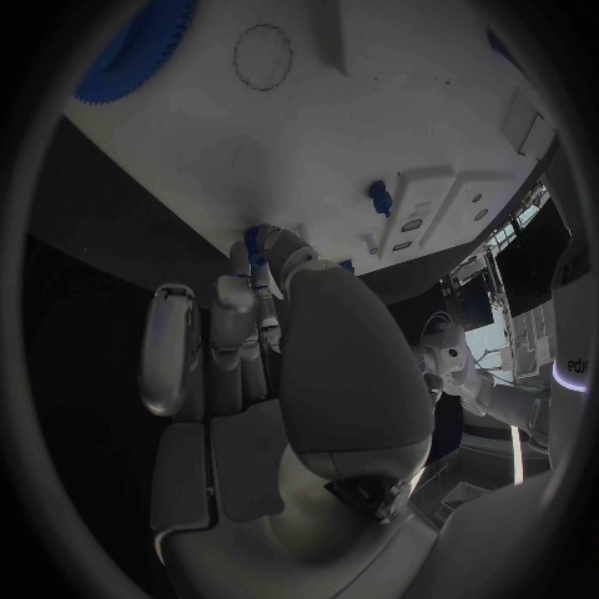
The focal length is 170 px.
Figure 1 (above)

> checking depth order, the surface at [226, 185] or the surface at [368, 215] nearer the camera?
the surface at [226, 185]
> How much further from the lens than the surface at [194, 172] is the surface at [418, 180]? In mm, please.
about 21mm
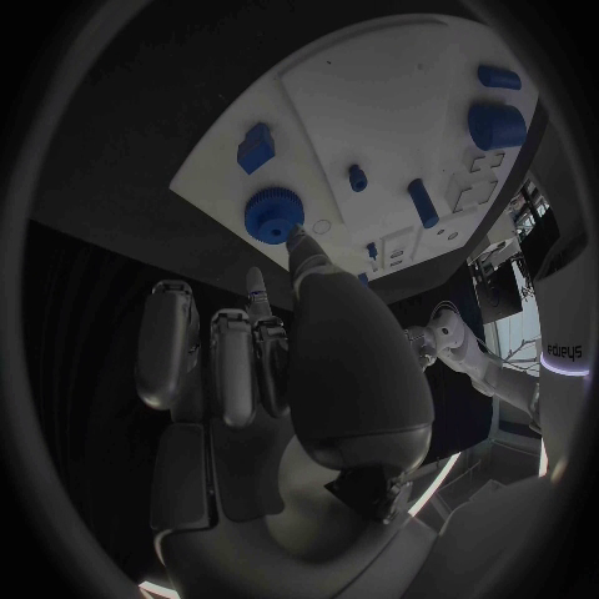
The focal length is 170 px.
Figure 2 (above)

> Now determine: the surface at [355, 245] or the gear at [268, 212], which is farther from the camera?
the surface at [355, 245]
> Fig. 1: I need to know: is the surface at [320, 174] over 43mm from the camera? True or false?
true
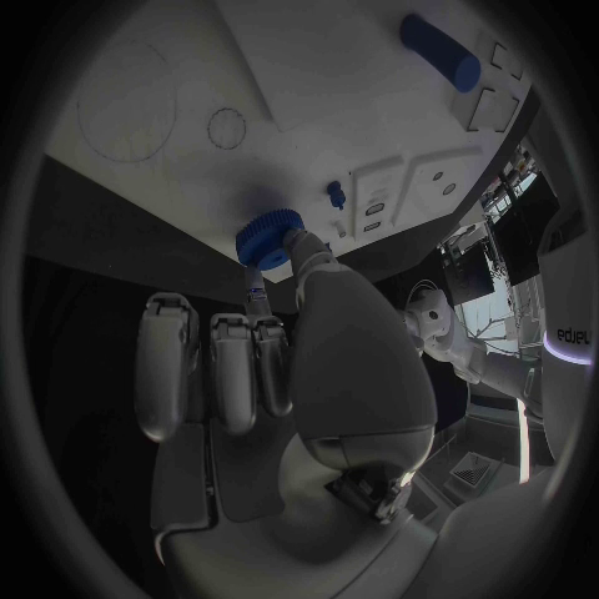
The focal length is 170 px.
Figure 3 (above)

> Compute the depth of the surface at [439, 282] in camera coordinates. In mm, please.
about 1140mm
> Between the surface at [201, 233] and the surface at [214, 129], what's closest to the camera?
the surface at [214, 129]
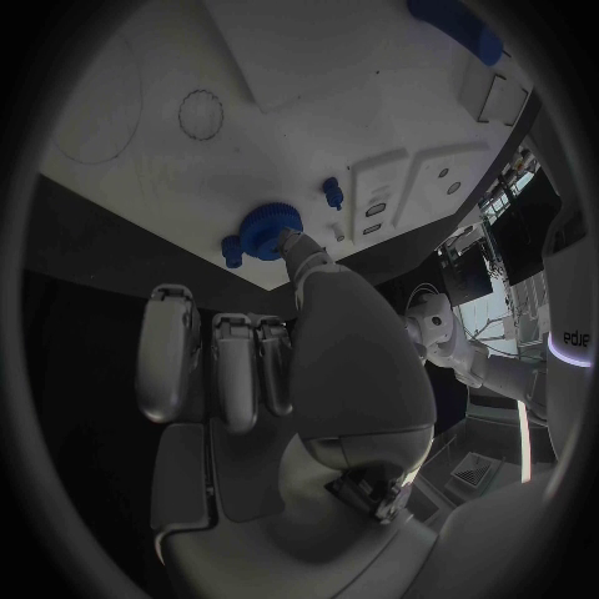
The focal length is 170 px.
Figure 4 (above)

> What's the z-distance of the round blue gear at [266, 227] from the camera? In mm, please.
about 134mm
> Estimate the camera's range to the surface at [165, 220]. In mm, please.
about 100mm
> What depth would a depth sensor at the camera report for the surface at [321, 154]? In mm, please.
about 99mm
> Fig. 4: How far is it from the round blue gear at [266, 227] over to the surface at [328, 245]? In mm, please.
about 114mm
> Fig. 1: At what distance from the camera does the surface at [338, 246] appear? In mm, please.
about 174mm
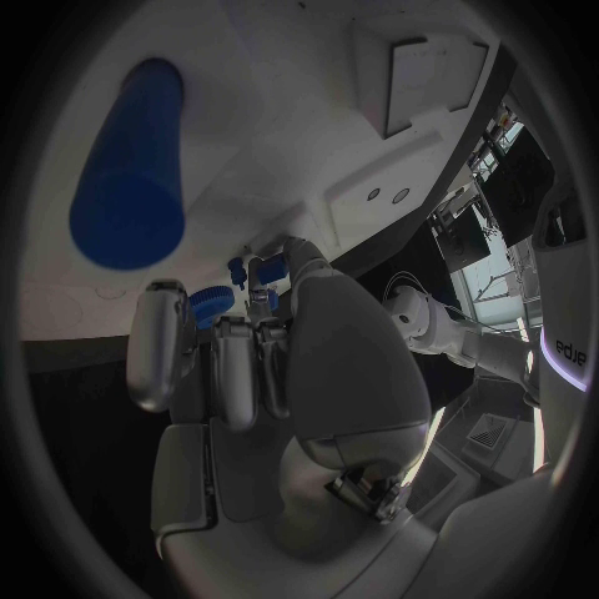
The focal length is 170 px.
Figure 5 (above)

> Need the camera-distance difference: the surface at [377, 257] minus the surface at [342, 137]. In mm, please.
about 365mm
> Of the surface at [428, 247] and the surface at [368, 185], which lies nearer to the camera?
the surface at [368, 185]
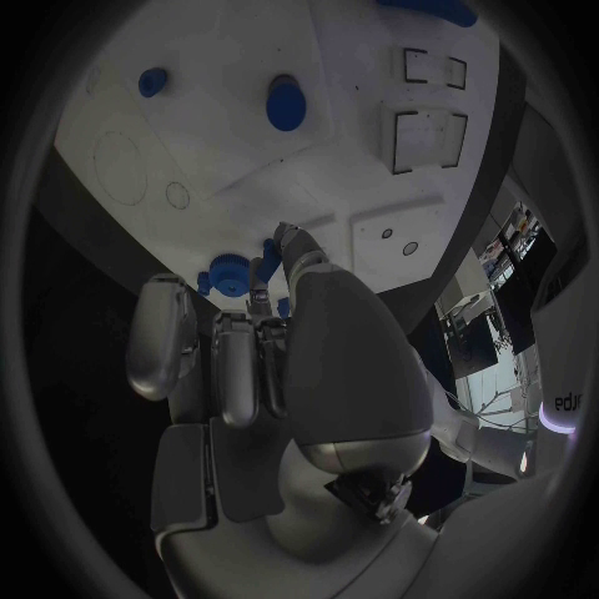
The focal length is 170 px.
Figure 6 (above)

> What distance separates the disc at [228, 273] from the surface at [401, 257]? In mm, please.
about 223mm
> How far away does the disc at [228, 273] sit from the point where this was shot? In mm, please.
about 184mm
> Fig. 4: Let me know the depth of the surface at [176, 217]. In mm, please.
about 104mm
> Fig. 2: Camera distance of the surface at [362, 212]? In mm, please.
about 160mm
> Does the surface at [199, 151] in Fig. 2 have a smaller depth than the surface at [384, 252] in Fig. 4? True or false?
true
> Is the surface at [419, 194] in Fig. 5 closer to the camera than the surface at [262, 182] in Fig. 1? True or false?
false
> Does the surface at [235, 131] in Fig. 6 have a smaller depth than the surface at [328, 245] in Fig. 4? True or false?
true
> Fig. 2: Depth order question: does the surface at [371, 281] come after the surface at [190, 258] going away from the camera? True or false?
true
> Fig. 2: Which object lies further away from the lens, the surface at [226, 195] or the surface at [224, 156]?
the surface at [226, 195]
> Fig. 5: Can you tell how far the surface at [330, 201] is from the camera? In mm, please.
about 116mm
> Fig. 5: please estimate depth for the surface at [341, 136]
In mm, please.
about 75mm
